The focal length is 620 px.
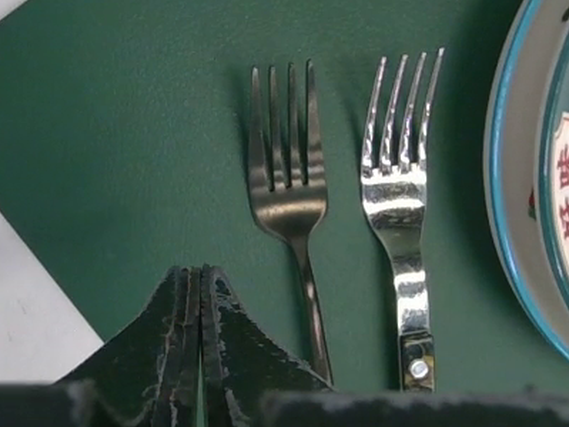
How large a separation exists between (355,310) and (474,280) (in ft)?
0.158

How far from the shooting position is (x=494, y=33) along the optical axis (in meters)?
0.230

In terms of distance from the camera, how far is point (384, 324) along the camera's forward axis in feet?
0.779

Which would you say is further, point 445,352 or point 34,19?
point 445,352

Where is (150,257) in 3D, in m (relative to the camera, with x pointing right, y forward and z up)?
(-0.050, 0.214, -0.018)

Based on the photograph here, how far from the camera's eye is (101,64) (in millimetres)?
199

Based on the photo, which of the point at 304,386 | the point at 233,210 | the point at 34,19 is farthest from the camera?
the point at 233,210

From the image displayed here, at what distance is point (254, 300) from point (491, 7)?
0.448 ft

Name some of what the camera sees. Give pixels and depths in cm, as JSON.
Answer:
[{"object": "dark fork", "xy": [290, 176], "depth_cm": 21.7}, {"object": "shiny fork", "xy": [400, 190], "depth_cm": 22.9}]

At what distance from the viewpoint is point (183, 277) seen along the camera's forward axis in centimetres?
12.8

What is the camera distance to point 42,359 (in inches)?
8.22

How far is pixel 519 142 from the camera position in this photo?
8.34 inches

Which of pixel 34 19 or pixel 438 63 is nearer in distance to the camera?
pixel 34 19

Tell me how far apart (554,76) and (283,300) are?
118 mm

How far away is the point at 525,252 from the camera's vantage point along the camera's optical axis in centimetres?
22.0

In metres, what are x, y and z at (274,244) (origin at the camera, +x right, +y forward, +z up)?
(-0.006, 0.224, -0.013)

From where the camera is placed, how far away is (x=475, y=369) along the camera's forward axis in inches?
9.88
